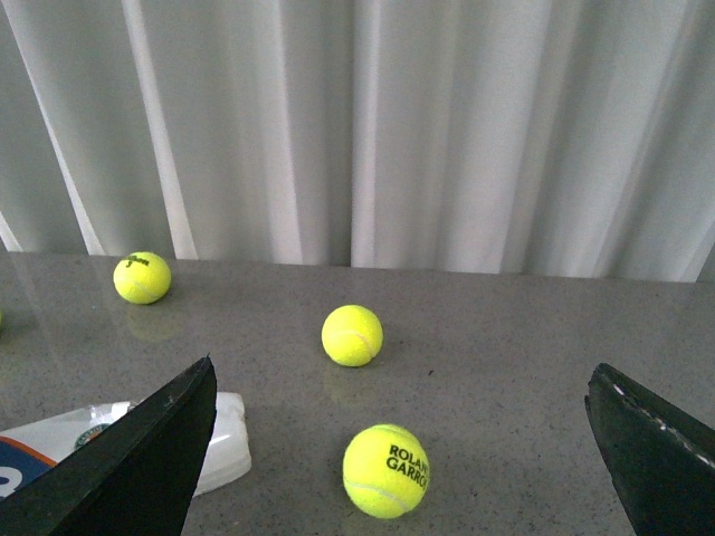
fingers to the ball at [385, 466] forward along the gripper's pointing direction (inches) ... 5
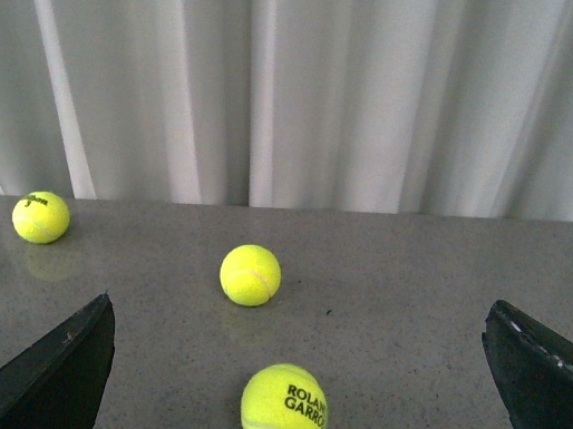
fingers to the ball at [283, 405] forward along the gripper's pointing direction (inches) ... 5
